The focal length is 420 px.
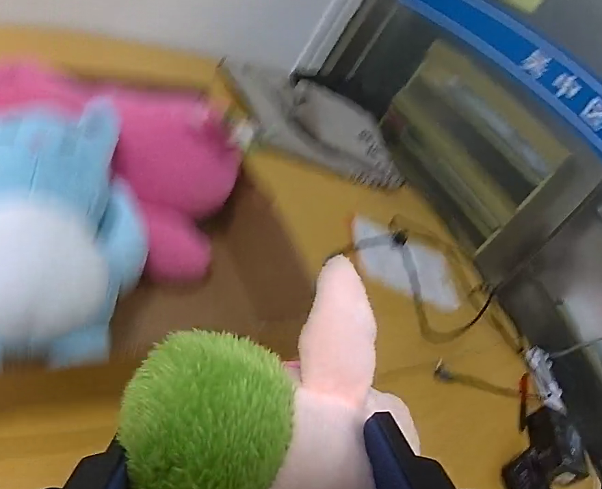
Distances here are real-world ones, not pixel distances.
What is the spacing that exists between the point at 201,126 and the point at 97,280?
167 millimetres

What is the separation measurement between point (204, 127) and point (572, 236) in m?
0.646

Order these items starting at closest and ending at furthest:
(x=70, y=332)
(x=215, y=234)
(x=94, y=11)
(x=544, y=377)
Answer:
(x=70, y=332) < (x=215, y=234) < (x=544, y=377) < (x=94, y=11)

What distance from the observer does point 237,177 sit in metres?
0.412

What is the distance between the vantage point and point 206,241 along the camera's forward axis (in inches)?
16.19

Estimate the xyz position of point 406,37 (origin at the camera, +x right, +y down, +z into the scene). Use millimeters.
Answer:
(259, -504, 910)

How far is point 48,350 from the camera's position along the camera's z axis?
0.681 feet

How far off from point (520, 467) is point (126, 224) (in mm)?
485

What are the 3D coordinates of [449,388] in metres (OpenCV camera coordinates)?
(0.180, 0.165, 0.461)

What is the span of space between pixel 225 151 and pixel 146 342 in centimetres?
17.5

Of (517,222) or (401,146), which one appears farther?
(401,146)

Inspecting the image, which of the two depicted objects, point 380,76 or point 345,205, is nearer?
point 345,205

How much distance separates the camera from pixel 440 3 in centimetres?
82.3

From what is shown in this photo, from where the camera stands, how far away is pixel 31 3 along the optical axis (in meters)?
0.580

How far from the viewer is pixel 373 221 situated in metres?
0.653

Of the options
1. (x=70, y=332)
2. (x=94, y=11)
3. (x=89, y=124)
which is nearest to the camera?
(x=70, y=332)

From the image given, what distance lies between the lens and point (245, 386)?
98 mm

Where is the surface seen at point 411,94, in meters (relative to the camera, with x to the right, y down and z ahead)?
(0.259, -0.353, 0.915)

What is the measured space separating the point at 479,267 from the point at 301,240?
0.450m

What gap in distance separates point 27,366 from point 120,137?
205 millimetres

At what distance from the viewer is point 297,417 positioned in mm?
101

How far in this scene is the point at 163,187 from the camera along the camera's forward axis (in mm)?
337
